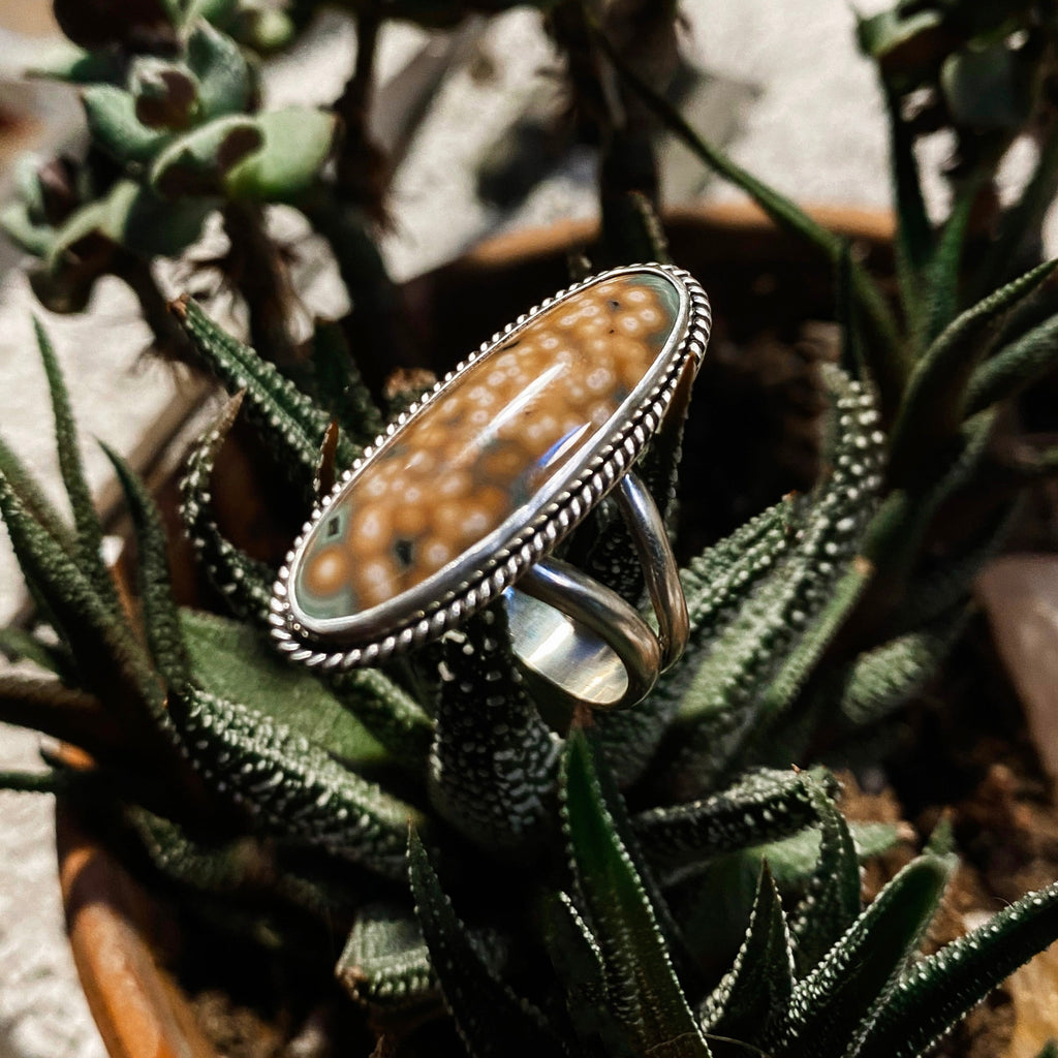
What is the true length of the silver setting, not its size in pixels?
Roughly 0.035 m
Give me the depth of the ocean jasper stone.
Roughly 0.115 m
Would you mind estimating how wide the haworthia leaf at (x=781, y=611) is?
Roughly 0.008 m
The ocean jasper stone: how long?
Roughly 0.035 m
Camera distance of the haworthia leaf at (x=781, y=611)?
Roughly 0.149 m
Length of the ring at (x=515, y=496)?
Roughly 0.036 m
